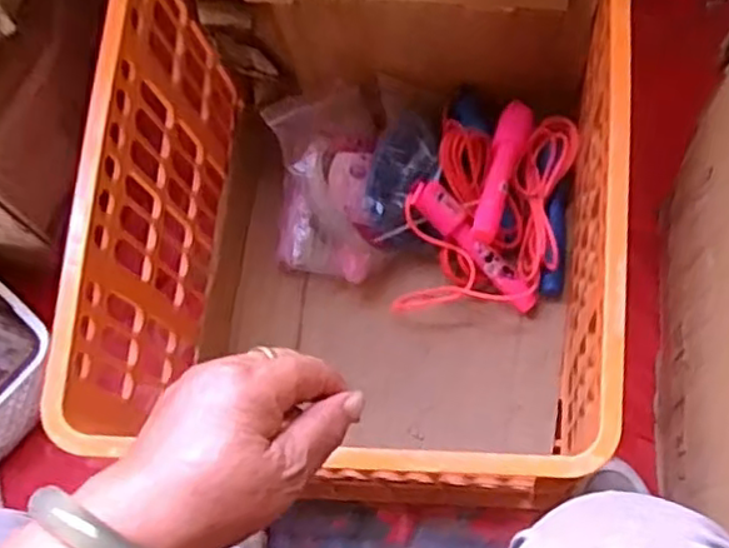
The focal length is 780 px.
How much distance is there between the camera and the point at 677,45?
89.7 centimetres

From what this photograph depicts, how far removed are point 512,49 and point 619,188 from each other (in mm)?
327

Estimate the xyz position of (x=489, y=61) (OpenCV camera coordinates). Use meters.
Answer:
(0.137, -0.212, 0.844)

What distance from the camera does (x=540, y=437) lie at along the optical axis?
75.1 cm

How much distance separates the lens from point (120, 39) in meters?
0.673

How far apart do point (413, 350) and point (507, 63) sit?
31.5 cm

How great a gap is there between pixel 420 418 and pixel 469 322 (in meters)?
0.115

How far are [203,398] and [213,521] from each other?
0.049m

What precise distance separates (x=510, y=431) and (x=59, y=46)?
0.554m

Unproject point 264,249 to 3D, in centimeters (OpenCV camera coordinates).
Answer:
(-10.0, -1.8, 89.1)

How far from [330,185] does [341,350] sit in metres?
0.167

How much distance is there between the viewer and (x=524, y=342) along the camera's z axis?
0.792 meters

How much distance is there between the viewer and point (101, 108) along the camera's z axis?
65.3 cm

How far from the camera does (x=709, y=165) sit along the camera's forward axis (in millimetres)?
611

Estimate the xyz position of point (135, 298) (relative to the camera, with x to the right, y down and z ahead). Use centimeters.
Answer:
(-17.8, 2.7, 67.7)

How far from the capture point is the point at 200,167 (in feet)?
2.610

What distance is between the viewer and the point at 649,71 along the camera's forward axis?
2.868 ft

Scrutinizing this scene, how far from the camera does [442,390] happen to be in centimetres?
79.3
